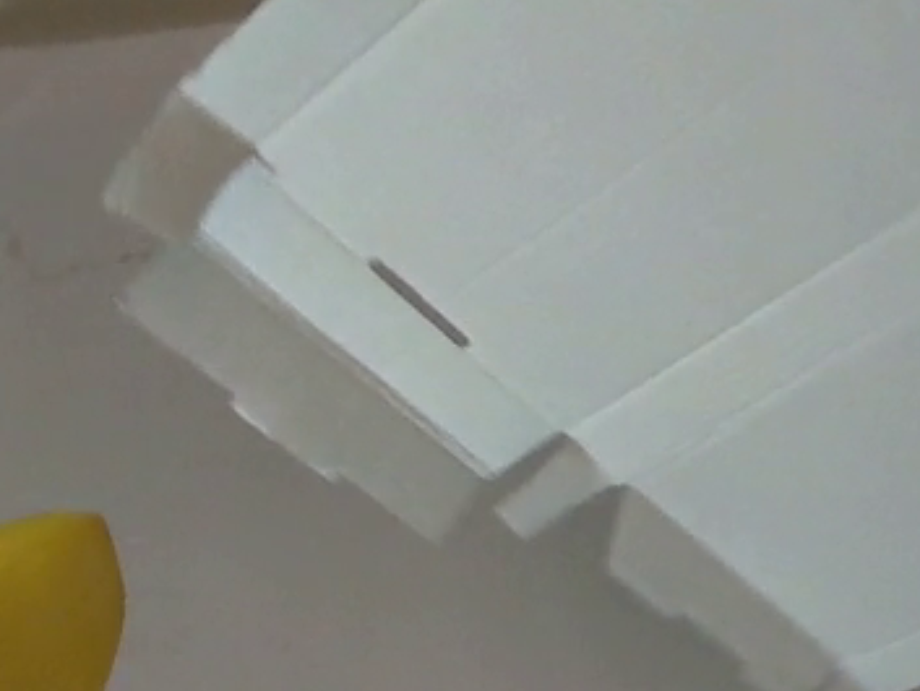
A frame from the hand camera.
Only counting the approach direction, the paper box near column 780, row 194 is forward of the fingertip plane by 18.5 centimeters.
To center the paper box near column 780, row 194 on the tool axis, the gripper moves 5.7 centimeters right and 5.3 centimeters down.
